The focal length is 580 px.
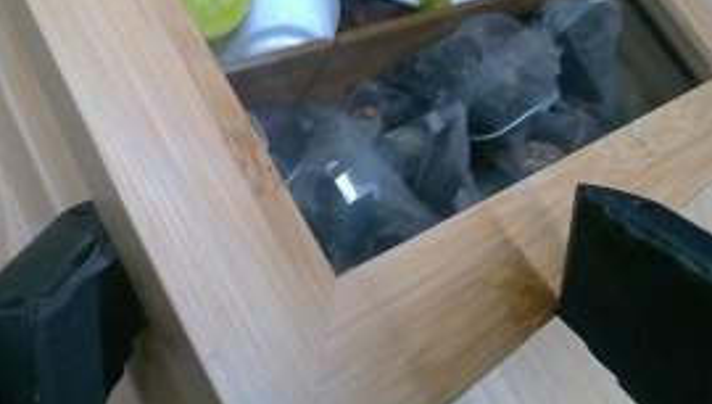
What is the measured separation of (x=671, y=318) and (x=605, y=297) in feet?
0.043

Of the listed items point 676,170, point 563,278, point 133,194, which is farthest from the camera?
point 676,170

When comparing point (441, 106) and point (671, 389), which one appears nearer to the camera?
point (671, 389)

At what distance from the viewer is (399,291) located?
3.47 inches

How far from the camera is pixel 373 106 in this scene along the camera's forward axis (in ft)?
0.573

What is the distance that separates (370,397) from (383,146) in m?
0.095

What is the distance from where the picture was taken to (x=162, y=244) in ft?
0.239

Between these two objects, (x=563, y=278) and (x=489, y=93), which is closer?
(x=563, y=278)

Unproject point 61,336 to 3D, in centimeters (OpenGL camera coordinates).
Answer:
(-3.3, -1.5, -6.2)

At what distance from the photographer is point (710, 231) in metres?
0.313

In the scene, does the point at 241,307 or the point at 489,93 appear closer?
the point at 241,307

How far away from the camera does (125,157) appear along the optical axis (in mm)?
75

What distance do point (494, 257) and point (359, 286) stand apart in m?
0.028

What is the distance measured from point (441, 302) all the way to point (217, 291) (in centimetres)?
3.6

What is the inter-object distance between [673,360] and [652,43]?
0.568 ft

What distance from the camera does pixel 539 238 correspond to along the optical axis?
4.27 inches

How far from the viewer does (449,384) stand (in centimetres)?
8.5

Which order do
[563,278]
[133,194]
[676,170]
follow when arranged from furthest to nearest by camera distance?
[676,170], [563,278], [133,194]

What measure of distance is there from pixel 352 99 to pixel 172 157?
10.2cm

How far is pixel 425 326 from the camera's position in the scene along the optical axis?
0.287 feet

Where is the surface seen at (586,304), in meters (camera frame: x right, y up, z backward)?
(0.036, -0.016, -0.093)

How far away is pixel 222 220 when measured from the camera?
0.257 ft

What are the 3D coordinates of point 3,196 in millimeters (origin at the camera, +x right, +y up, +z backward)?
(-108, 1, -166)
